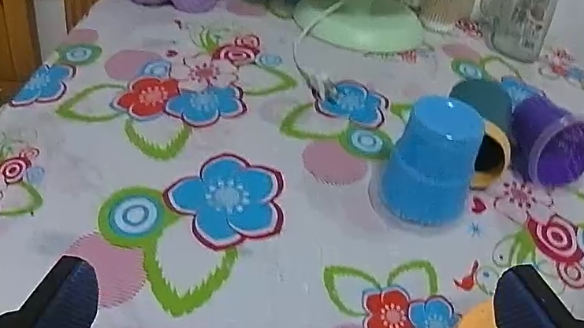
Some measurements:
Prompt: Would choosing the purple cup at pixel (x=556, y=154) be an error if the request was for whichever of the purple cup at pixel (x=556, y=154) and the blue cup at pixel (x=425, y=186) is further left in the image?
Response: Yes

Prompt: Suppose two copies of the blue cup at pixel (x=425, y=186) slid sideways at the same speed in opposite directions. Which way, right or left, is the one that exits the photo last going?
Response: Left

